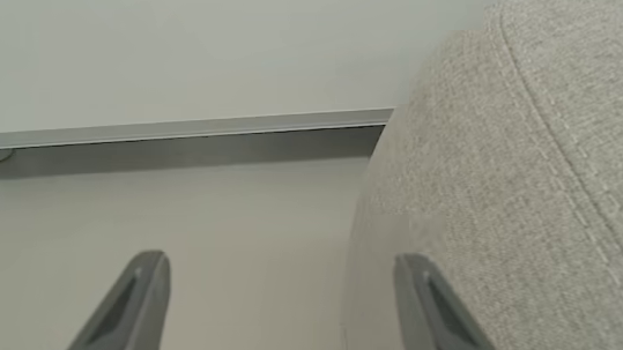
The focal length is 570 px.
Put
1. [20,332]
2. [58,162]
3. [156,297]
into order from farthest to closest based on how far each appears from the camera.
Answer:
[58,162]
[20,332]
[156,297]

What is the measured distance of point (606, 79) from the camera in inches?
6.89

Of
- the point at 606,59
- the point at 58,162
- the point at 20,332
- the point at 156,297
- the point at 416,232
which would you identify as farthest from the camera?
the point at 58,162

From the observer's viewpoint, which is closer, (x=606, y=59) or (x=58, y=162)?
(x=606, y=59)

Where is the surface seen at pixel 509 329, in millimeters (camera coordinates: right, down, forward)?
(52, 41, 151)

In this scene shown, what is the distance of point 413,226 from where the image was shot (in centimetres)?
20.8

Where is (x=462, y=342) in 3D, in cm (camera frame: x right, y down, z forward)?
(2.3, 2.5, 8.5)

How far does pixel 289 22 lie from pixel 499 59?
0.32 m

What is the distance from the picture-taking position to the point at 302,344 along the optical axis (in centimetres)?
46.6

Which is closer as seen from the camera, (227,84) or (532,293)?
(532,293)

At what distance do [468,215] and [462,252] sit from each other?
0.040 ft

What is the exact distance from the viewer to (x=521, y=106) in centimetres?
18.6

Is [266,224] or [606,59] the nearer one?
[606,59]

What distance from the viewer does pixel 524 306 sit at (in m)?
0.15

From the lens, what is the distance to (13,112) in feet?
1.73

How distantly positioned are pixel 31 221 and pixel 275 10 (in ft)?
1.06

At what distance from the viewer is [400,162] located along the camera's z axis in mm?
234

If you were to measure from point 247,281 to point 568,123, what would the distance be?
1.251ft

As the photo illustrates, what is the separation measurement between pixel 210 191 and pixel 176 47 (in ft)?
0.52

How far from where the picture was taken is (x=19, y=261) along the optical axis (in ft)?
1.71

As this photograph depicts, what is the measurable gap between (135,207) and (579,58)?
0.48m

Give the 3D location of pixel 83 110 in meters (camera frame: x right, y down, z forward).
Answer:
(-0.219, -0.062, 0.534)

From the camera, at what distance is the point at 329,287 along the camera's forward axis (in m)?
0.51
